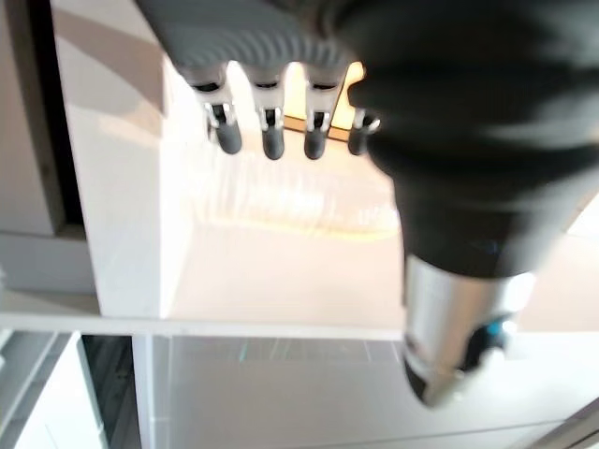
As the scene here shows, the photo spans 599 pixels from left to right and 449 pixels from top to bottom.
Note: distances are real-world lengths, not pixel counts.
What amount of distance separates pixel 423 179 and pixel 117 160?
0.552 ft

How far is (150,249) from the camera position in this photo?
200 millimetres

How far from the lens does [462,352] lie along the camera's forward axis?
8.2 centimetres

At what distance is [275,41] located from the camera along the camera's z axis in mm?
71

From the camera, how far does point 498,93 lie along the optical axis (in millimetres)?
46

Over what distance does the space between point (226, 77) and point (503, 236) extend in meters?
0.11

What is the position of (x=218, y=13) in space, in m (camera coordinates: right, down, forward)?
(-0.019, -0.049, 0.063)

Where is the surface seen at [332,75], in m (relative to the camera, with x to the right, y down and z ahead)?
(0.010, -0.060, 0.106)

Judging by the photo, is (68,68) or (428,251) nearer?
(428,251)

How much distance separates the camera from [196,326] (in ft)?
0.82

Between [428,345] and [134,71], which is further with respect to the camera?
[134,71]

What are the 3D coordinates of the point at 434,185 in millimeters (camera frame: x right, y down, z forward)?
(26, -11, 60)

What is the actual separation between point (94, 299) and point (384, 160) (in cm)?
25.1

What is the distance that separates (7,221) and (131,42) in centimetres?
13.9

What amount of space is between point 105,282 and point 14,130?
10.4 centimetres

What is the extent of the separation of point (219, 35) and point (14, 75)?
13.7cm

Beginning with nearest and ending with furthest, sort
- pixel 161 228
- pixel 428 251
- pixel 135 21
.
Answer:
1. pixel 428 251
2. pixel 135 21
3. pixel 161 228

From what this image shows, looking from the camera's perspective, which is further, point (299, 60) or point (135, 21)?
point (135, 21)

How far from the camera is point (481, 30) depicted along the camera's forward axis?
0.04 metres

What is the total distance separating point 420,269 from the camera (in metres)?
0.08

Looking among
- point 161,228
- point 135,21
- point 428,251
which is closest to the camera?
point 428,251

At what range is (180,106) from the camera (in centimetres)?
17.6

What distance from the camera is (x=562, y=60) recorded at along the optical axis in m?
0.04
